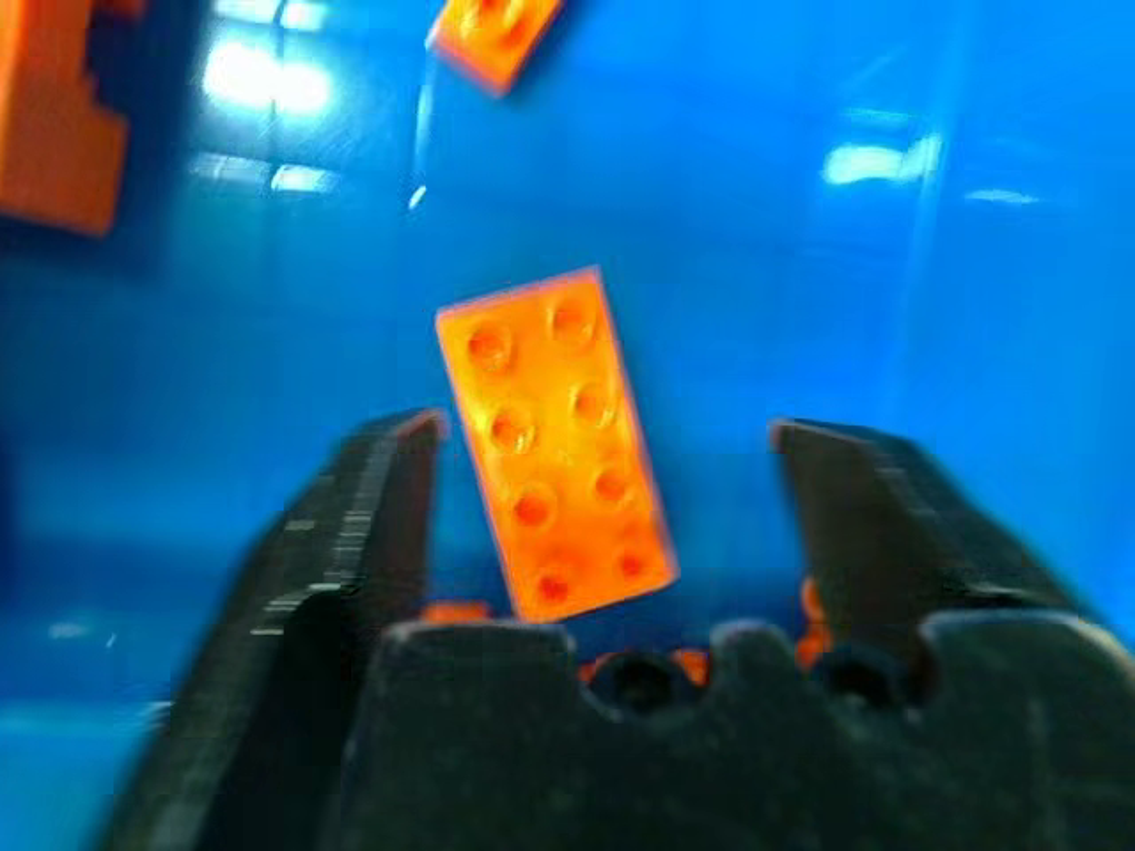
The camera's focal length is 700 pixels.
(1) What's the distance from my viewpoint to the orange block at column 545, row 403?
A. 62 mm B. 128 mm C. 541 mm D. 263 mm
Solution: B
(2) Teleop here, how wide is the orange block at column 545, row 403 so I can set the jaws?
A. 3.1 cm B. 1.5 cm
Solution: A
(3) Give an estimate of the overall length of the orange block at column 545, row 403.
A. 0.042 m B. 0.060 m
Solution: B
